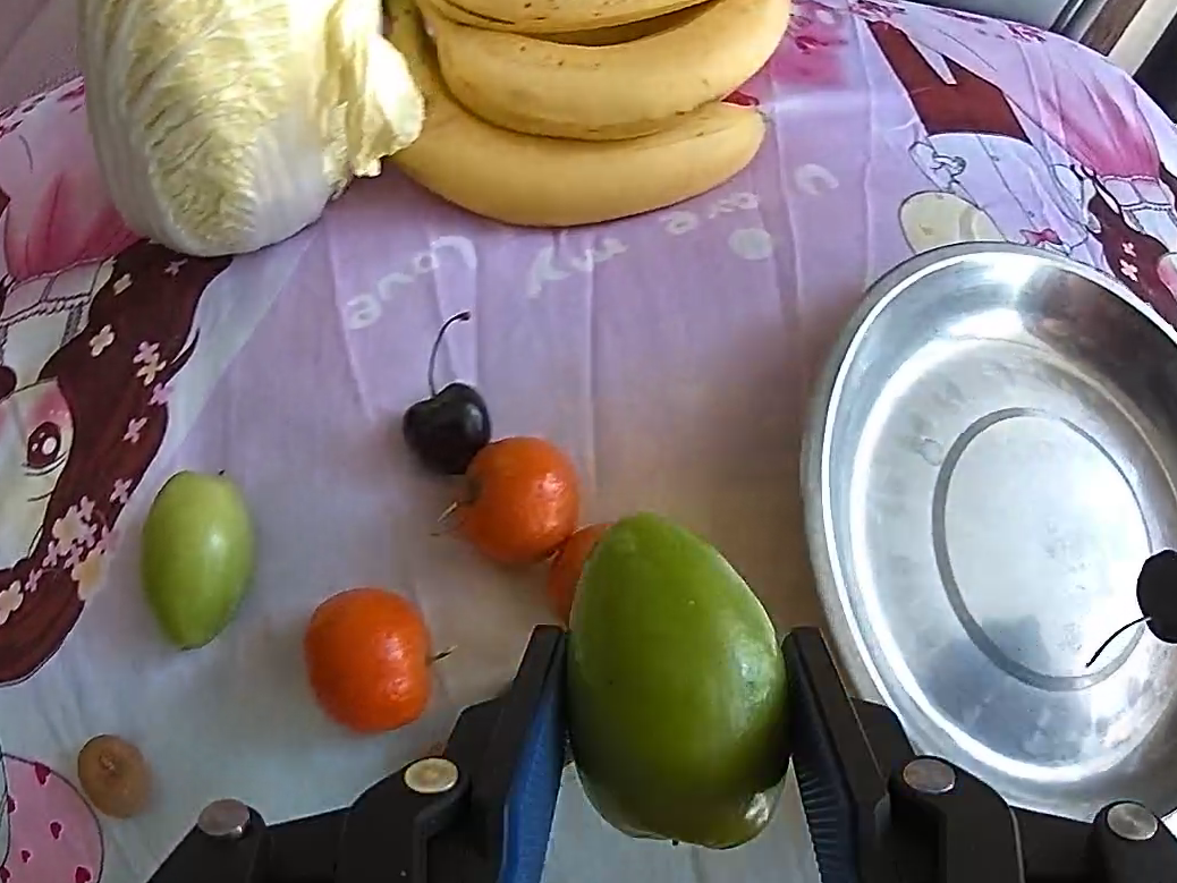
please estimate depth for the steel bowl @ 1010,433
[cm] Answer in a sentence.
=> The steel bowl @ 1010,433 sits 25.5cm from the camera.
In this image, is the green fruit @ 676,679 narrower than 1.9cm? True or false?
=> false
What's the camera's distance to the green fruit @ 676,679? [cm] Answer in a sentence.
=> The range from the camera to the green fruit @ 676,679 is 9.2cm.
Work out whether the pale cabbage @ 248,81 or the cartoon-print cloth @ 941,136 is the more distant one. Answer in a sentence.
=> When the pale cabbage @ 248,81 and the cartoon-print cloth @ 941,136 are compared by camera distance, the farther is the cartoon-print cloth.
